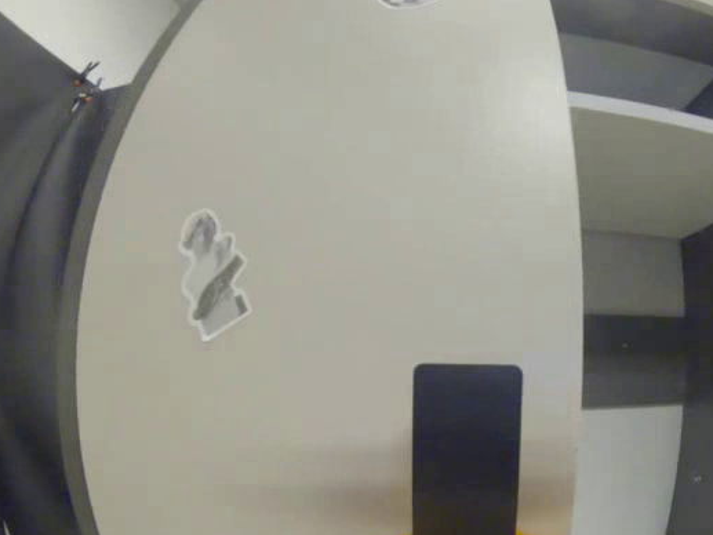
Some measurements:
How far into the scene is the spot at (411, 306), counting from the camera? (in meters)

The spot at (411, 306) sits about 0.175 m away.

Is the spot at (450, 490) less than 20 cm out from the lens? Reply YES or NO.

YES

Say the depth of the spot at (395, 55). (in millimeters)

Close to 216 mm.

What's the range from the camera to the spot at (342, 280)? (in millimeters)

Estimated at 184 mm.

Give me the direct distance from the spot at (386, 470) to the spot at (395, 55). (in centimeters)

Somewhere around 22.9 cm.

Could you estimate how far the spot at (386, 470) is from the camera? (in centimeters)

15.2 cm or so.

